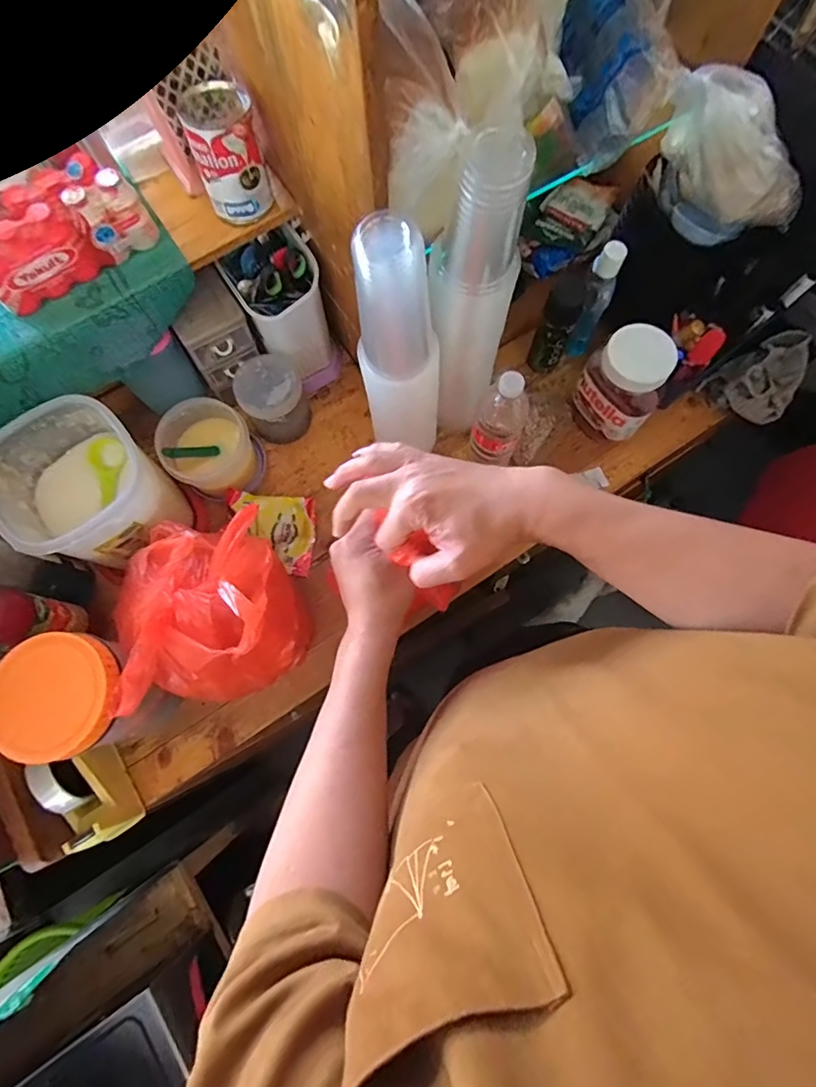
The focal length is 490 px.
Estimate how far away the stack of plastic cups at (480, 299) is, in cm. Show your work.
Endpoints: (517, 126), (438, 427)
Actual size ≈ 35.3 cm
Apparent size = √((517 - 438)² + (427 - 126)²) = 311 px
Distance = focal length × actual size / apparent size = 490 × 35.3 / 311 = 55.6 cm
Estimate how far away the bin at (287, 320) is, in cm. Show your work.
Endpoints: (251, 239), (336, 380)
Actual size ≈ 23.4 cm
Apparent size = √((336 - 251)² + (380 - 239)²) = 165 px
Distance = focal length × actual size / apparent size = 490 × 23.4 / 165 = 69.5 cm
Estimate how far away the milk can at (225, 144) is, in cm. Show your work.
Endpoints: (205, 82), (252, 223)
Actual size ≈ 16.6 cm
Apparent size = √((252 - 205)² + (223 - 82)²) = 149 px
Distance = focal length × actual size / apparent size = 490 × 16.6 / 149 = 54.6 cm
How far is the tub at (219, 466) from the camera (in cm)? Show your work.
Endpoints: (156, 452), (260, 452)
Actual size ≈ 14.6 cm
Apparent size = 260 - 156 = 104 px
Distance = focal length × actual size / apparent size = 490 × 14.6 / 104 = 68.8 cm
